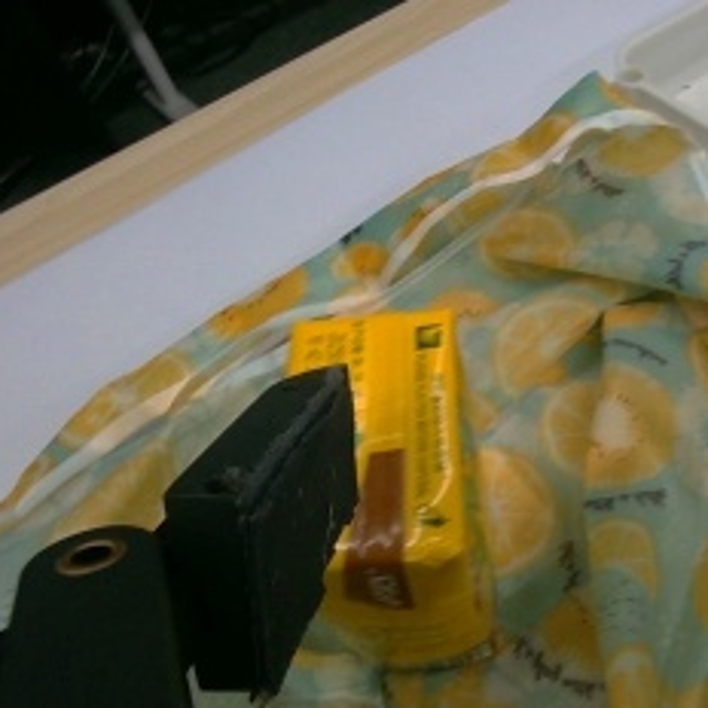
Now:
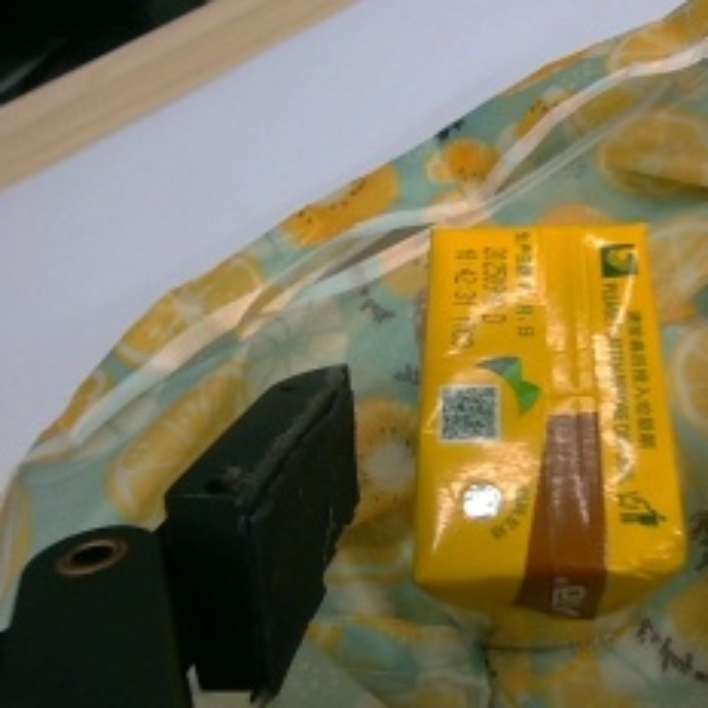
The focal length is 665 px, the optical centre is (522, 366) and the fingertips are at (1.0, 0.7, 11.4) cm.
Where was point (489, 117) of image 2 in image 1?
[381, 223]
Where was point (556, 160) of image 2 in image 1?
[441, 254]
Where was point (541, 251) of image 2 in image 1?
[371, 334]
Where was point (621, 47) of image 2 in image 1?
[482, 162]
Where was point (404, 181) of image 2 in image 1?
[312, 280]
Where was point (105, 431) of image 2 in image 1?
[46, 504]
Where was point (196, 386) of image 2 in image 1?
[126, 461]
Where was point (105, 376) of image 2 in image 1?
[48, 459]
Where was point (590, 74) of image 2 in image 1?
[458, 185]
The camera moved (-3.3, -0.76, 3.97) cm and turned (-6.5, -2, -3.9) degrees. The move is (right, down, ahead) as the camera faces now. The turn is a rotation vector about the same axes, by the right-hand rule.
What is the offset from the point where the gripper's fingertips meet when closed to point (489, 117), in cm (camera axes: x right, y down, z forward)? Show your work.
In image 1: (381, 223)
Lens distortion: small
With the camera's turn undone = (381, 223) rotated by (6.5, 2, 3.9) degrees = (414, 134)
Shift in x = 414 - 489 = -75 px
Pixels from centre = 414 - 522 = -108 px
Depth = (focal length · move right - pixels from centre · move ahead) / shift = (665 · (-3.3) - (-108) · 3.97) / (-75) = (-2194.5 - (-428.76)) / (-75) = -1765.74 / (-75) = 23.5 cm
Right of the camera = (x - centre x) · depth / focal length = (489 - 522) · 23.5 / 665 = -1.2 cm
Down from the camera = (y - centre y) · depth / focal length = (117 - 366) · 23.5 / 665 = -8.8 cm
Offset = (right, down, depth) - fingertips = (-1.2, -8.8, 23.5) - (1.0, 0.7, 11.4) = (-2.2, -9.5, 12.1) cm
Would the fingertips close on that exact spot? no
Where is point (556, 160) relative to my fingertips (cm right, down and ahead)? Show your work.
In image 1: (441, 254)
Lens distortion: small
With the camera's turn undone = (441, 254) rotated by (6.5, 2, 3.9) degrees = (473, 171)
Shift in x = 473 - 556 = -83 px
Pixels from centre = 473 - 522 = -49 px
Depth = (focal length · move right - pixels from centre · move ahead) / shift = (665 · (-3.3) - (-49) · 3.97) / (-83) = (-2194.5 - (-194.53)) / (-83) = -1999.97 / (-83) = 24.1 cm
Right of the camera = (x - centre x) · depth / focal length = (556 - 522) · 24.1 / 665 = 1.2 cm
Down from the camera = (y - centre y) · depth / focal length = (160 - 366) · 24.1 / 665 = -7.5 cm
Offset = (right, down, depth) - fingertips = (1.2, -7.5, 24.1) - (1.0, 0.7, 11.4) = (0.2, -8.2, 12.7) cm
Would the fingertips close on that exact spot? no
